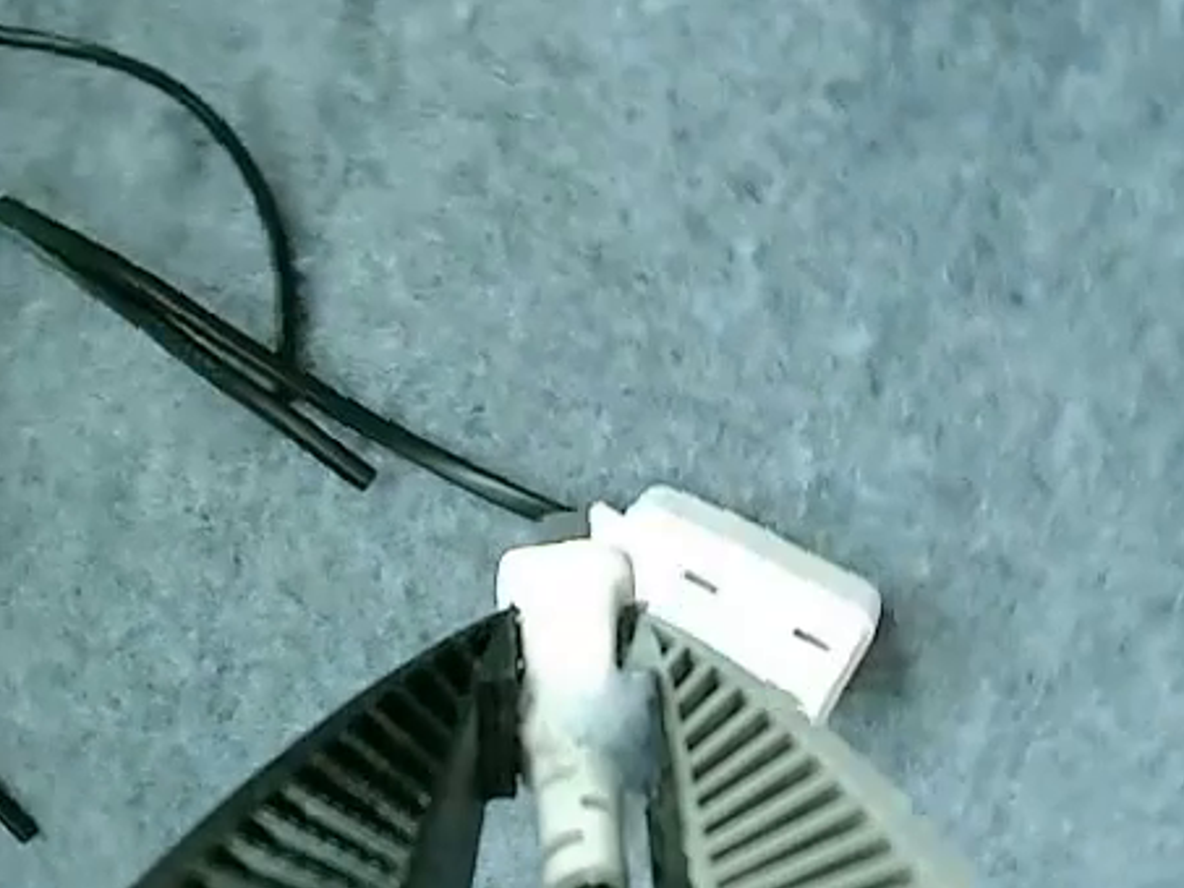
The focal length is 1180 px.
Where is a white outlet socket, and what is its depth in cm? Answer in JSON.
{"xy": [754, 599], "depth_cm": 20.6}
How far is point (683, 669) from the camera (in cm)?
12.3
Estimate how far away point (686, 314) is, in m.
0.22
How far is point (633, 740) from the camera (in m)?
0.12
